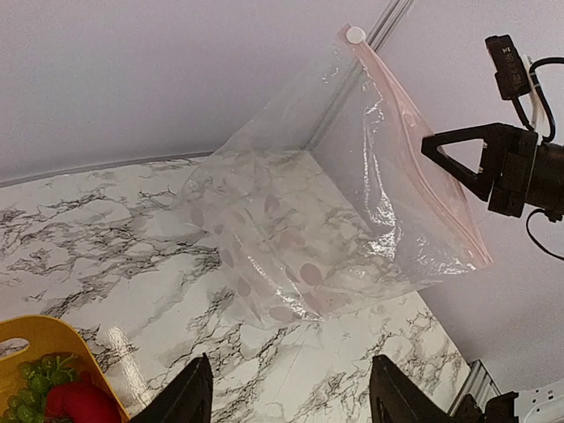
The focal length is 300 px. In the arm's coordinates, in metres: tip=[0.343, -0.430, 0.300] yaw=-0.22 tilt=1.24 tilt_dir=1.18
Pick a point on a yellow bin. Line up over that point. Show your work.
Yellow bin: pixel (49, 335)
Going straight down, the gripper lands at: (182, 417)
Gap right in the picture ≈ -0.154 m
Gap up in the picture ≈ 0.037 m
Picture right, in the arm's axes = (cos(yaw), sin(yaw)) = (cos(-0.22), sin(-0.22)) = (0.976, -0.218)
Picture up, in the arm's axes = (-sin(yaw), cos(yaw)) = (0.218, 0.976)
Move = gap right × picture right + gap up × picture up = -0.154 × (0.976, -0.218) + 0.037 × (0.218, 0.976) = (-0.142, 0.070) m
Goal = tip + move = (0.343, -0.430) + (-0.142, 0.070) = (0.201, -0.360) m
Distance to move = √((-0.142)² + 0.070²) = 0.158 m
Lined up before moving (within 0.02 m)? 0.158 ≥ 0.02, so no
